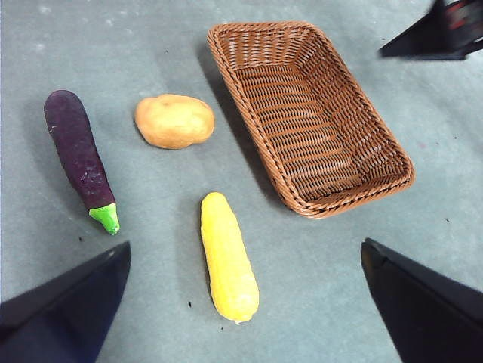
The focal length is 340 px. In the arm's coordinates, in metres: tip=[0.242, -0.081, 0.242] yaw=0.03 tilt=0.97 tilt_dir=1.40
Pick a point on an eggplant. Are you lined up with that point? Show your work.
Eggplant: pixel (66, 116)
Going straight down, the gripper lands at: (179, 345)
Error right in the picture ≈ -0.144 m
Error up in the picture ≈ 0.207 m
Picture right, in the arm's axes = (cos(yaw), sin(yaw)) = (cos(0.03), sin(0.03)) = (1.000, 0.030)
Picture up, in the arm's axes = (-sin(yaw), cos(yaw)) = (-0.030, 1.000)
Move = error right · picture right + error up · picture up = -0.144 · (1.000, 0.030) + 0.207 · (-0.030, 1.000) = (-0.150, 0.203) m
Target = tip + move = (0.242, -0.081) + (-0.150, 0.203) = (0.092, 0.122) m
Distance to move = √((-0.150)² + 0.203²) = 0.252 m
Lined up (within 0.02 m)? 0.252 ≥ 0.02, so no
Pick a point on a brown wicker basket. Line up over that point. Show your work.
Brown wicker basket: pixel (333, 159)
Going straight down, the gripper lands at: (179, 345)
Error right in the picture ≈ 0.189 m
Error up in the picture ≈ 0.242 m
Picture right, in the arm's axes = (cos(yaw), sin(yaw)) = (cos(0.03), sin(0.03)) = (1.000, 0.030)
Picture up, in the arm's axes = (-sin(yaw), cos(yaw)) = (-0.030, 1.000)
Move = error right · picture right + error up · picture up = 0.189 · (1.000, 0.030) + 0.242 · (-0.030, 1.000) = (0.182, 0.248) m
Target = tip + move = (0.242, -0.081) + (0.182, 0.248) = (0.424, 0.167) m
Distance to move = √(0.182² + 0.248²) = 0.308 m
Lined up before moving (within 0.02 m)? 0.308 ≥ 0.02, so no
